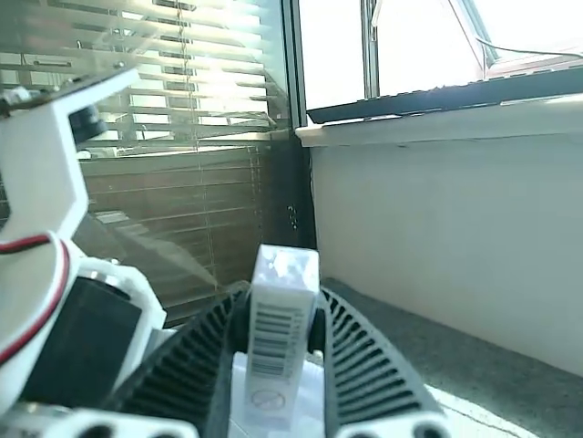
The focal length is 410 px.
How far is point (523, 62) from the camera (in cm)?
85.5
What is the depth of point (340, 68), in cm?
75.6
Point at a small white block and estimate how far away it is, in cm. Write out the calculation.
Location: (278, 357)
Opposite edges: (248, 335), (307, 341)
Span in pixels = √((307 − 248)² + (341 − 335)²) = 59 px
Physical span ≈ 1.6 cm
Depth = focal length × physical span ÷ span in pixels = 410 × 1.6 ÷ 59 = 11.1 cm
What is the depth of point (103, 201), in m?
0.589
